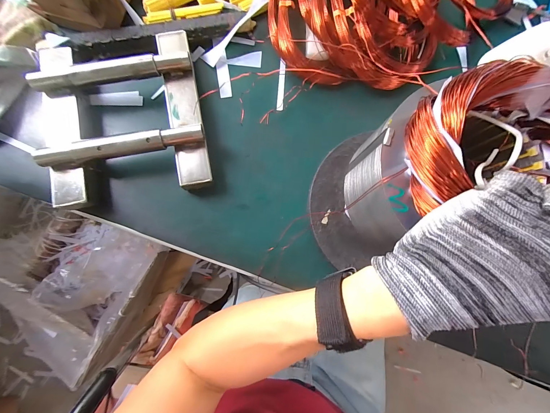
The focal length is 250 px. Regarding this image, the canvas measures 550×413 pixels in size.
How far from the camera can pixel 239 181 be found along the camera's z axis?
32.1 cm

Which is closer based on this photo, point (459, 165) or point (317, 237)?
point (459, 165)

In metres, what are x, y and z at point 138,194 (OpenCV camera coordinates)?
(-0.172, -0.015, 0.319)

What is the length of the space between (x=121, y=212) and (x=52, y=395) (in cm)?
105.8

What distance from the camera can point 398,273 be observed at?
0.571 feet

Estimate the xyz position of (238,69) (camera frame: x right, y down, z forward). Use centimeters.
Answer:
(-5.1, -18.8, 34.8)

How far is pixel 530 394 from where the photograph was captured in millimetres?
944

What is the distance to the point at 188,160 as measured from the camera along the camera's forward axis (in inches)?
11.73

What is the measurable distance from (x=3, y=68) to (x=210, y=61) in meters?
0.262

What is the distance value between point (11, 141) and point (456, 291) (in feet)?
1.622

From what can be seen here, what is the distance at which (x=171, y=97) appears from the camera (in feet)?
1.010

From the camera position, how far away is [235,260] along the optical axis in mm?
306

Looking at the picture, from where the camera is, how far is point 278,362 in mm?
213

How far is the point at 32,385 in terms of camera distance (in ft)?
2.757

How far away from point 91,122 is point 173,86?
0.118m

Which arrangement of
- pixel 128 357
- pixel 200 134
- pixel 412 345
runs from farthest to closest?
pixel 412 345 → pixel 128 357 → pixel 200 134

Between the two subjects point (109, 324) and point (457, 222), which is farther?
point (109, 324)

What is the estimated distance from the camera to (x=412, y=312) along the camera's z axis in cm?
16.2

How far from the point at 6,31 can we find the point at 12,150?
15.6 centimetres

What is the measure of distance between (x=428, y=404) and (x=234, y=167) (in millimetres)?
1193

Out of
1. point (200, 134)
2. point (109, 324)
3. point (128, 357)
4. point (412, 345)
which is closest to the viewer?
point (200, 134)

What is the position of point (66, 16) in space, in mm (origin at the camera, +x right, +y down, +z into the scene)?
(-273, -249, 331)

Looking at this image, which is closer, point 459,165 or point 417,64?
point 459,165
